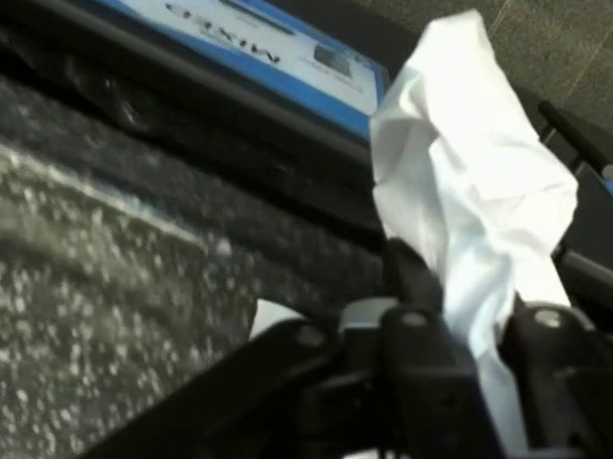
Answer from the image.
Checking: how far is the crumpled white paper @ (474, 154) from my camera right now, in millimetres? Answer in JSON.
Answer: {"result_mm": 147}
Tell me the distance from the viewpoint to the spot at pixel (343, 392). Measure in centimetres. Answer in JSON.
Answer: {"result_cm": 12.1}
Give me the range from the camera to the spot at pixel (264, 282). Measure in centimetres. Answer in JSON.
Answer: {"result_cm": 17.9}
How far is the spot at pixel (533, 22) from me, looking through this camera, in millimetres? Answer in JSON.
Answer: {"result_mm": 961}
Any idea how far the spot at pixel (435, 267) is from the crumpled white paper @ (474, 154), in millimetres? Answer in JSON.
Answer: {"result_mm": 24}
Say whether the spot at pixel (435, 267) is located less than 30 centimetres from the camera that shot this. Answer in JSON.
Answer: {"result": true}
